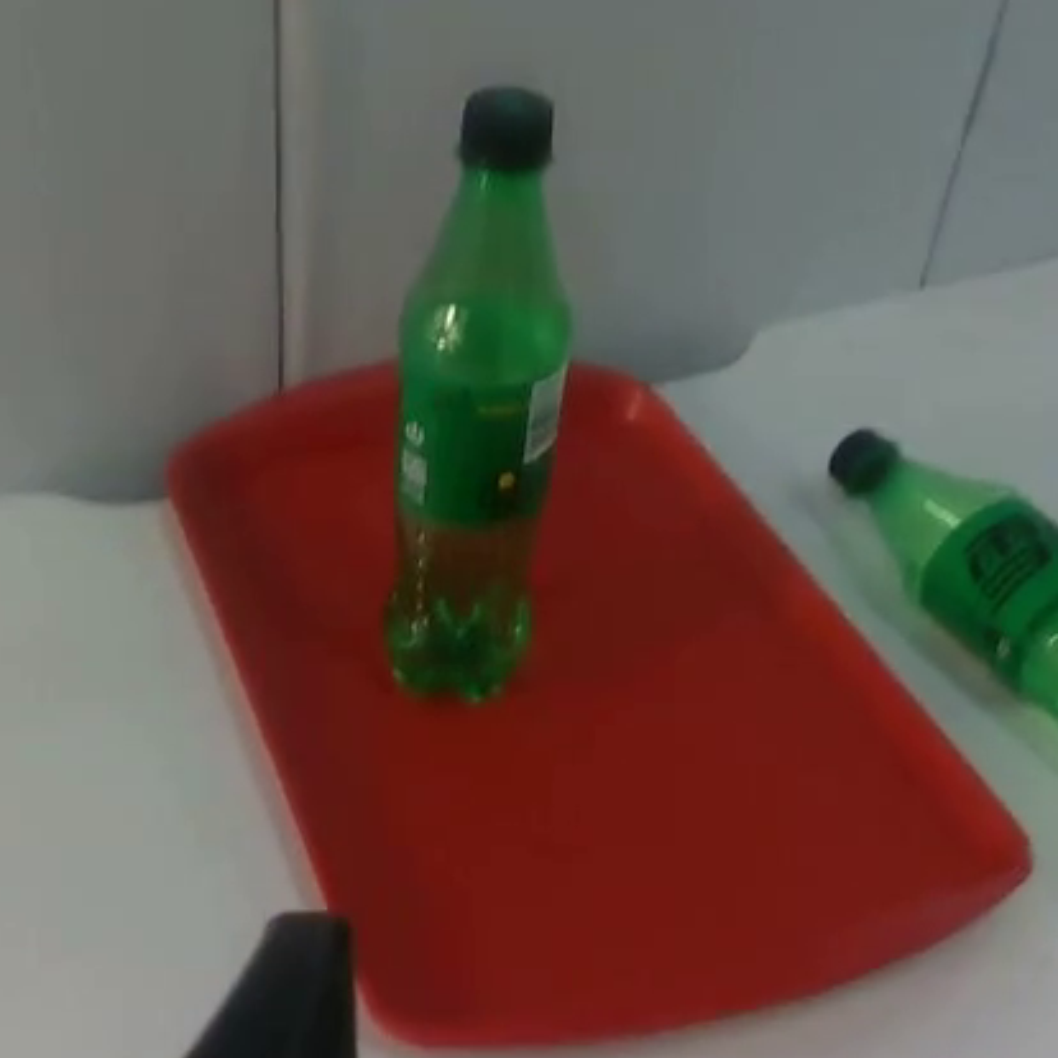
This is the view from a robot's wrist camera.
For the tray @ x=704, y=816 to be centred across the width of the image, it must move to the left.
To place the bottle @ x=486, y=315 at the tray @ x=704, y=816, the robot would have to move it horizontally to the right in the image.
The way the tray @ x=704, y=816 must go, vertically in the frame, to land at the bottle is up.
